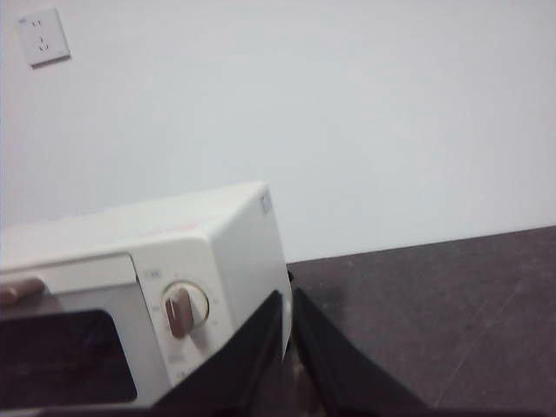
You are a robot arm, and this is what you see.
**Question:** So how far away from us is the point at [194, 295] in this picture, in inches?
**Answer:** 11.5in from the camera.

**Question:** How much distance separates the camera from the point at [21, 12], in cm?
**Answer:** Estimated at 72.1cm.

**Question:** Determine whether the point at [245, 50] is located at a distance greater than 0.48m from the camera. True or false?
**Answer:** True

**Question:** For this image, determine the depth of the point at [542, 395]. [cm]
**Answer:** The depth is 33.2cm.

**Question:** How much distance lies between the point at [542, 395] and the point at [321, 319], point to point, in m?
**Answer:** I'd say 0.345m.

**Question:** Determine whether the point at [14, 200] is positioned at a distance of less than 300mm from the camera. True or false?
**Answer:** False

